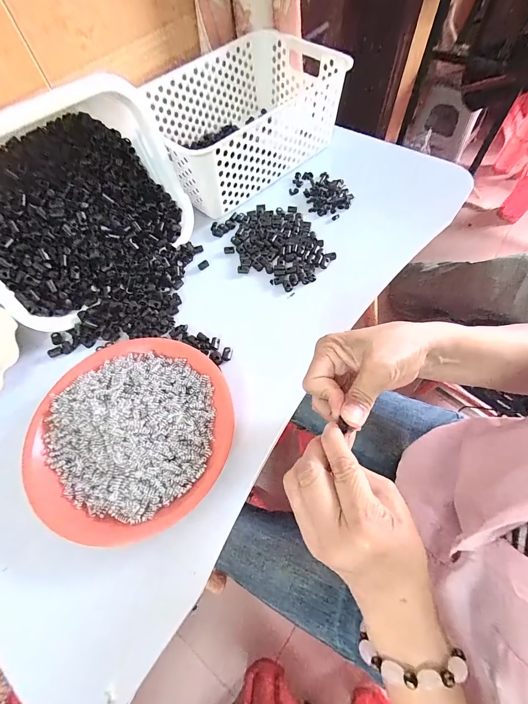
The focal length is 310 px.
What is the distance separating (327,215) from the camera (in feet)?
1.519

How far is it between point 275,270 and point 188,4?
437 millimetres

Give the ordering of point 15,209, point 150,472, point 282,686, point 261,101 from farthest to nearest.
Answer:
point 282,686 → point 261,101 → point 15,209 → point 150,472

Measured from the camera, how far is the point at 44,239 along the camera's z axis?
0.349m

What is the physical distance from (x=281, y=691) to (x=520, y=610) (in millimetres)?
739

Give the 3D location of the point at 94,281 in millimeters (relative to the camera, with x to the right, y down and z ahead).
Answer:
(-206, -85, 372)

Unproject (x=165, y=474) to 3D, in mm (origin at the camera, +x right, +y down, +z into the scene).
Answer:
(-89, 111, 276)

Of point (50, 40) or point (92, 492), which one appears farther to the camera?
point (50, 40)

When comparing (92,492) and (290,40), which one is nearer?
(92,492)

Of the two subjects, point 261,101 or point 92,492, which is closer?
point 92,492

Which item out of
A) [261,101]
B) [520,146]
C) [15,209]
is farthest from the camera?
[520,146]

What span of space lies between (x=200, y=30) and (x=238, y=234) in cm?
35.5

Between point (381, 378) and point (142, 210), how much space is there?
0.362m

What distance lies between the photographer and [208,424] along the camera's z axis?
1.012 feet

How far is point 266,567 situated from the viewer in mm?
410

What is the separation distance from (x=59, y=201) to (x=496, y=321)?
0.885 metres

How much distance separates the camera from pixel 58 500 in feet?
0.901

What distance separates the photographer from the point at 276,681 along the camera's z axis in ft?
2.198

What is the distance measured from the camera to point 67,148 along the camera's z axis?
358mm

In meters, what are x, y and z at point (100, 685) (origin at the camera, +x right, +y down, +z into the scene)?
(-0.120, 0.245, 0.225)

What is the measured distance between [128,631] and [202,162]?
479 mm

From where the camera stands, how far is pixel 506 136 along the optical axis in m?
1.324

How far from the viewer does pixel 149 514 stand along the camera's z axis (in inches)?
10.32
